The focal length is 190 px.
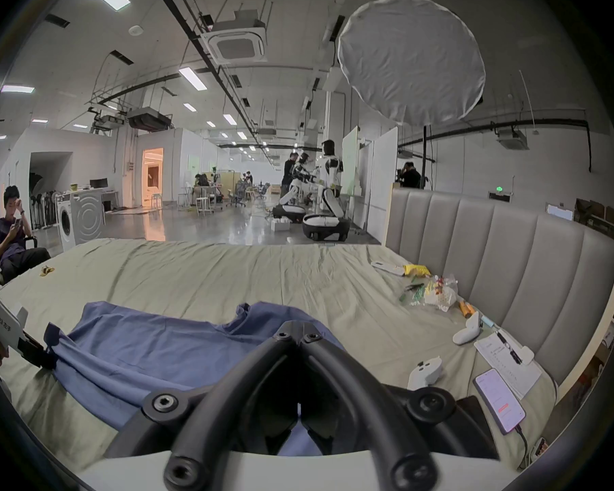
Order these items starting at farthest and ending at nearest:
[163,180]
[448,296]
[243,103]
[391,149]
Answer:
[243,103]
[163,180]
[391,149]
[448,296]

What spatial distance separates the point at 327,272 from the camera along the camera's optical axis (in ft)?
2.33

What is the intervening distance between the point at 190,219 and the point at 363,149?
4244mm

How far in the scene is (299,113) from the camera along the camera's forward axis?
6512 mm

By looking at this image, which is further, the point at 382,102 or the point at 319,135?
the point at 319,135

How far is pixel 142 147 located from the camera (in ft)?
15.78

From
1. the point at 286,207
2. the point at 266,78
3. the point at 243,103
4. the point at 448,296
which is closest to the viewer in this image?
the point at 448,296

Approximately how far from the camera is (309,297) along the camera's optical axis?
0.54 meters

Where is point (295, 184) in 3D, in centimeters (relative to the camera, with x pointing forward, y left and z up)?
(375.1, 21.8, 123.4)

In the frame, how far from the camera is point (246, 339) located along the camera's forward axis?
342 mm

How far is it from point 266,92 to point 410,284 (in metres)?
7.80

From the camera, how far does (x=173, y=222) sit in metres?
3.65

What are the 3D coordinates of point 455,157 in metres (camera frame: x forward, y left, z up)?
(5.319, -5.552, 3.193)

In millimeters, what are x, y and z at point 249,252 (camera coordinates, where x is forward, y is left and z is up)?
(854, 261, -31)

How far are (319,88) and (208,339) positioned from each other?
24.226 ft

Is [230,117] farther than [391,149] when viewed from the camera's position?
Yes

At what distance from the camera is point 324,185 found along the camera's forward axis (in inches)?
106.23

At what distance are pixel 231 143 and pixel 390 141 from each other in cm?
629.6

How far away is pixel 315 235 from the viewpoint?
2838mm

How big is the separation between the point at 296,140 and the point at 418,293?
7.66 meters

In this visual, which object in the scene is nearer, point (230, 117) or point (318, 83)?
point (318, 83)

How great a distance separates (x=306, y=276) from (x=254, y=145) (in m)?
7.19

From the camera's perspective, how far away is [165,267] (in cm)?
60.4
